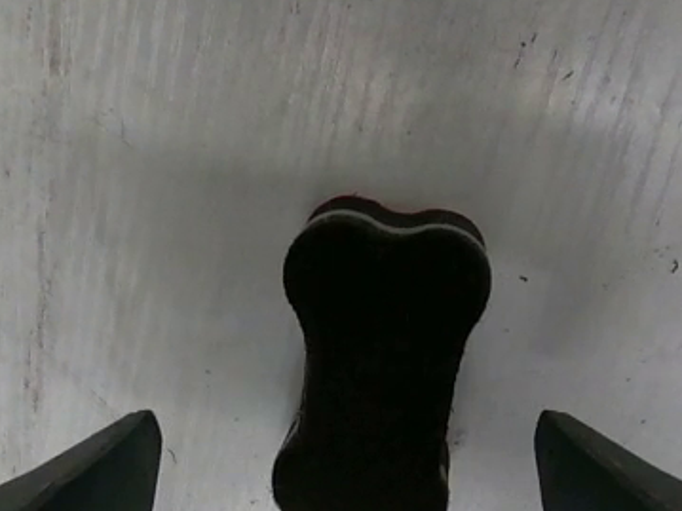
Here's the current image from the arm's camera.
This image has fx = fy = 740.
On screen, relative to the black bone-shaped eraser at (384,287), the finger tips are lower.
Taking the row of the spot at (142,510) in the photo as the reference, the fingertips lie above it.
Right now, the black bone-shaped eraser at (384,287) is 3 centimeters from the gripper tips.
